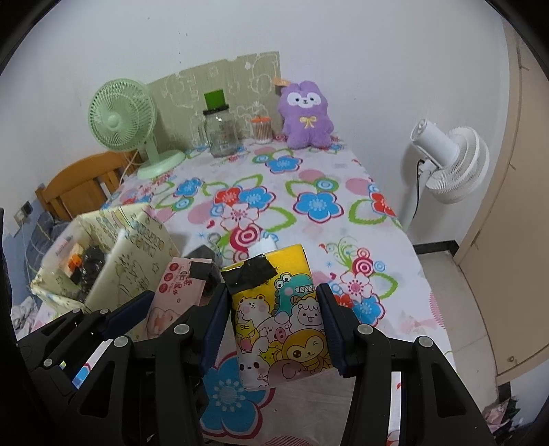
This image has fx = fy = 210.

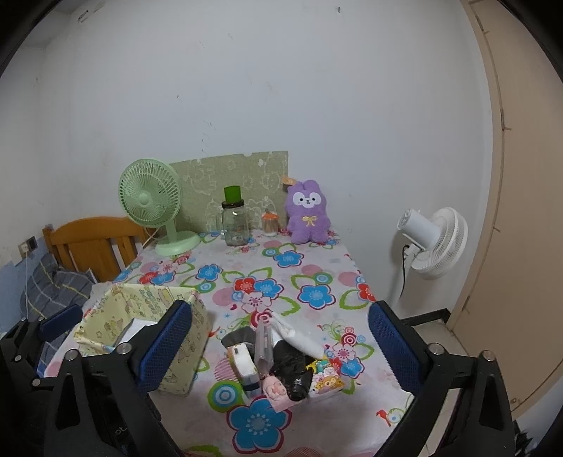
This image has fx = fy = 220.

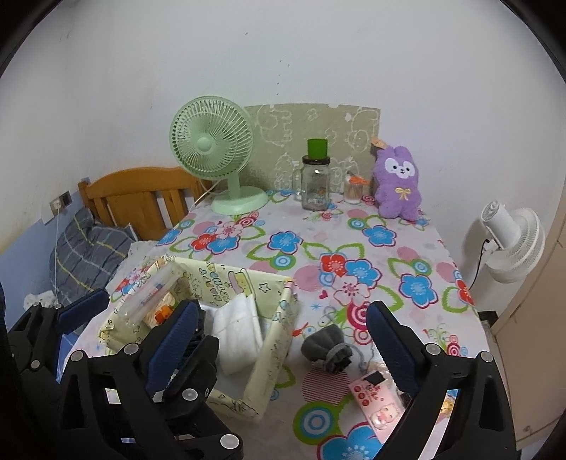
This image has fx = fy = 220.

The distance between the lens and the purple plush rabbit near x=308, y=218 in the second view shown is 0.666 m.
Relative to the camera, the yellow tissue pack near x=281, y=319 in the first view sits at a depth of 0.098 m.
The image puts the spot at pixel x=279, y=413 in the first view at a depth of 0.136 m.
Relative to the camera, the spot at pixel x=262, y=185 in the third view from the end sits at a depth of 0.400 m.
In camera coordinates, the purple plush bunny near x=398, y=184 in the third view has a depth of 0.499 m.
